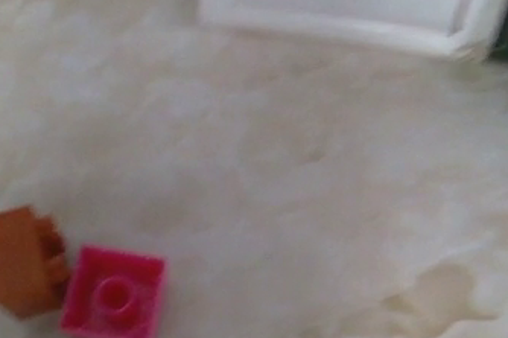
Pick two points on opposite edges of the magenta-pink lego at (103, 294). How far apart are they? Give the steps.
Real size ≈ 3.2 cm
Edges: (68, 288), (159, 306)
Size in pixels = √((159 - 68)² + (306 - 288)²) = 93 px
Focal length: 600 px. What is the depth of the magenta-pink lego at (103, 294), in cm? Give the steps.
Depth = focal length · real size / size in pixels = 600 · 3.2 / 93 = 20.6 cm
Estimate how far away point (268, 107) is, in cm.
26.5
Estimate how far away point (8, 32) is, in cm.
27.6
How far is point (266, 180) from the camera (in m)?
0.252
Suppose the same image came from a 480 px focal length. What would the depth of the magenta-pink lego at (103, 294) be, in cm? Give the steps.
Depth = focal length · real size / size in pixels = 480 · 3.2 / 93 = 16.5 cm
